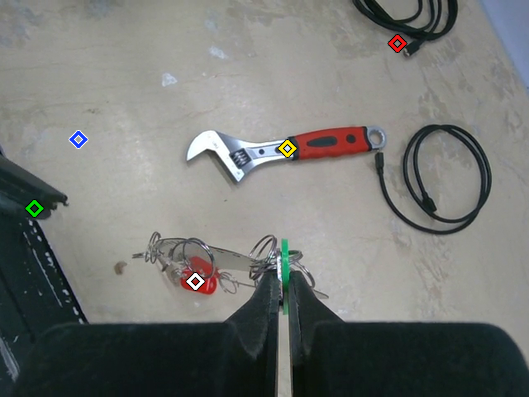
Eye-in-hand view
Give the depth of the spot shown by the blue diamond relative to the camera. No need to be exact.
386 millimeters
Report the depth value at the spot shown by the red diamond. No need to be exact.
513 millimeters
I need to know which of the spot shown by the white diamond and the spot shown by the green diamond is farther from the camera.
the spot shown by the white diamond
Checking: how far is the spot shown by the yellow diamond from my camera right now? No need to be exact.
426 millimeters
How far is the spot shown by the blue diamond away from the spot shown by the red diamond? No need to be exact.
438 millimeters
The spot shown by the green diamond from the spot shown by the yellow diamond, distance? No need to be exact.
353 millimeters
